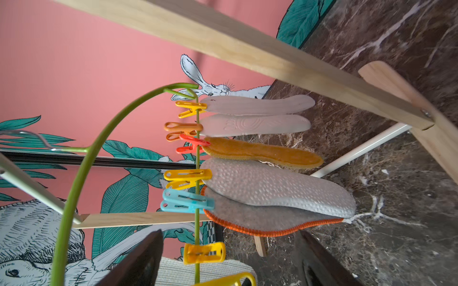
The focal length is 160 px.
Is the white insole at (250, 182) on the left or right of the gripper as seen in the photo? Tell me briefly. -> The answer is right.
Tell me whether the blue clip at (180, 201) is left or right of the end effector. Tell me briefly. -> The answer is left.
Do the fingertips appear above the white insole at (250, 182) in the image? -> No.
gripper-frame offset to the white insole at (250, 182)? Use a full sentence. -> It's 3.0 cm to the right, 4.4 cm down and 10.5 cm forward.
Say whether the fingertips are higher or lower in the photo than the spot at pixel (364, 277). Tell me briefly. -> In the photo, the fingertips appear higher than the spot at pixel (364, 277).
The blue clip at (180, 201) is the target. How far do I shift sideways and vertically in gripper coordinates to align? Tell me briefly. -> Go 4.8 cm to the left and 3.0 cm down.
